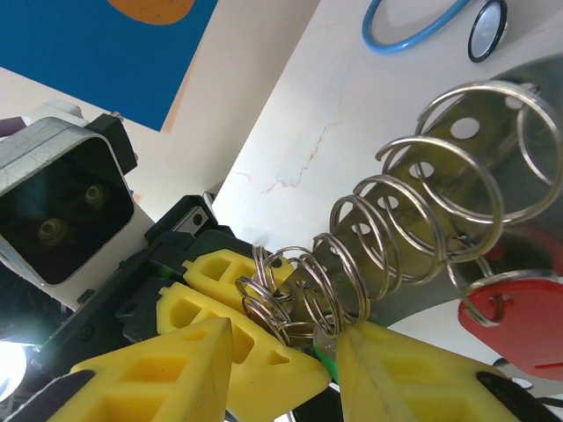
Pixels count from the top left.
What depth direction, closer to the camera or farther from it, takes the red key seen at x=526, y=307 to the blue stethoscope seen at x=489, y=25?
Farther.
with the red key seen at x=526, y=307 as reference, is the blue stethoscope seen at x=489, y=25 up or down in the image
Up.
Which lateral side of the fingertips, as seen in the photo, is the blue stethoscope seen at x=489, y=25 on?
Right.
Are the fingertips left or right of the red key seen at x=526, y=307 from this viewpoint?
Left.
